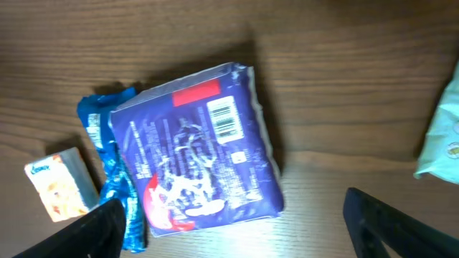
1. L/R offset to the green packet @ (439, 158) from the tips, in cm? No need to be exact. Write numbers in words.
right: seventeen centimetres
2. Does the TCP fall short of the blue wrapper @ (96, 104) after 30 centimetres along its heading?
no
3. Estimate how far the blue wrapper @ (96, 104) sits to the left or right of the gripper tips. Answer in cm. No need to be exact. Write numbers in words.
left: thirteen centimetres
